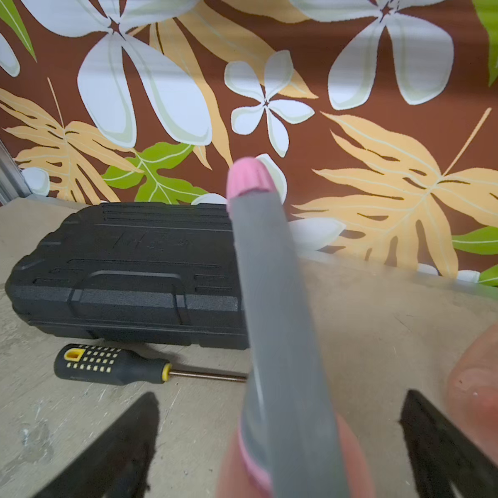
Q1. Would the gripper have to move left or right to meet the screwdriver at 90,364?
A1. left

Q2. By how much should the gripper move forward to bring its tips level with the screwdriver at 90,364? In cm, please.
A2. 10.1

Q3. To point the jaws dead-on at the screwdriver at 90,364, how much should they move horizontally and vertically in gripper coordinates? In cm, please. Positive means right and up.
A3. [-15.5, -9.3]

